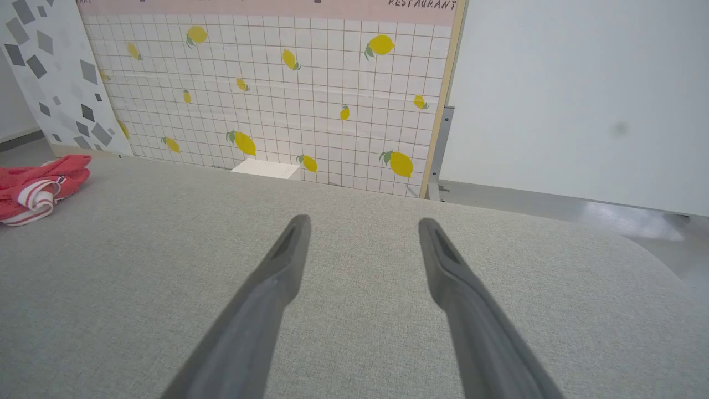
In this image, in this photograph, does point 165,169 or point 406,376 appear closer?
point 406,376

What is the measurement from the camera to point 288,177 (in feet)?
3.162

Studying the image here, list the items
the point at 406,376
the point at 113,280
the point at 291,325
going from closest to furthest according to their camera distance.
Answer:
the point at 406,376
the point at 291,325
the point at 113,280

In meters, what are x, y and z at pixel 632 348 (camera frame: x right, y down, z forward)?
(0.264, 0.143, 0.244)

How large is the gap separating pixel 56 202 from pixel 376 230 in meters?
0.476

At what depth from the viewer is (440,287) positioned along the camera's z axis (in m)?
0.084

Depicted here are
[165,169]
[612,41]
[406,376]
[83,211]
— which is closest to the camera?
[406,376]

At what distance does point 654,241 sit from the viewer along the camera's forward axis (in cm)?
106.1

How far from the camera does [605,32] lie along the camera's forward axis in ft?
2.604

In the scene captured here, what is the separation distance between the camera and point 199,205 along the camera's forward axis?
396 millimetres

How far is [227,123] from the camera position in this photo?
3.351 feet

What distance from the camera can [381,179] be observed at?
1.008 meters

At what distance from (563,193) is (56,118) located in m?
2.271

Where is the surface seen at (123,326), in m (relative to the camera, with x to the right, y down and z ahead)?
(-0.206, 0.115, 0.234)

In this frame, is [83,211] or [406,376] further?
[83,211]

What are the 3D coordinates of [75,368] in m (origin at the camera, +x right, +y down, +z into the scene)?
(-0.226, 0.138, 0.205)

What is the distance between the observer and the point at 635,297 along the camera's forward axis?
300 millimetres

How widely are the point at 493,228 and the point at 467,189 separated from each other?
81.9 cm

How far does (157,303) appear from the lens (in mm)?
254

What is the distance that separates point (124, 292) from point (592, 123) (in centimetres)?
130.3

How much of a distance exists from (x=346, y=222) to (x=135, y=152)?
1.302m

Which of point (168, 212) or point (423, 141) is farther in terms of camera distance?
point (423, 141)

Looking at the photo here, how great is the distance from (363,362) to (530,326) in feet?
0.544
